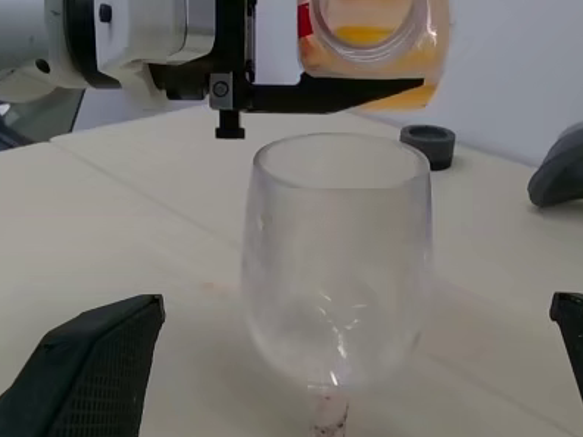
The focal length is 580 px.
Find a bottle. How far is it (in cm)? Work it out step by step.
Pixel: (355, 31)
Opposite edges: (298, 24), (449, 24)
Apparent size = 449 − 298 = 151 px
Real size ≈ 5.3 cm
Distance = focal length × real size ÷ apparent size = 580 × 5.3 ÷ 151 = 20.4 cm
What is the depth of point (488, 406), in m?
0.33
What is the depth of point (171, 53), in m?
0.17
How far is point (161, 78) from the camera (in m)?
0.23
